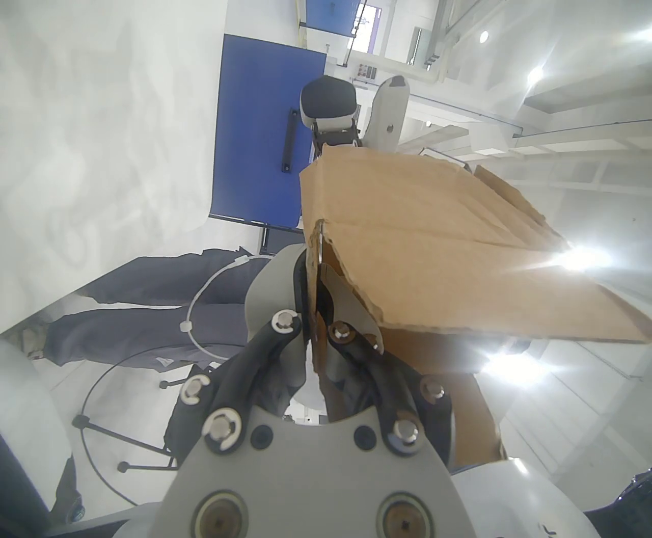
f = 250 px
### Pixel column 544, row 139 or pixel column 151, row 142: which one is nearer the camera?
Pixel column 151, row 142, by the look of it.

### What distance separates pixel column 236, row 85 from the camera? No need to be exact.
Roughly 0.53 meters from the viewpoint.

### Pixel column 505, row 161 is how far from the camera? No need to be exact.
Approximately 5.95 meters.

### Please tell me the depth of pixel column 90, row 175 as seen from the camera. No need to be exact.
That's 0.21 meters.

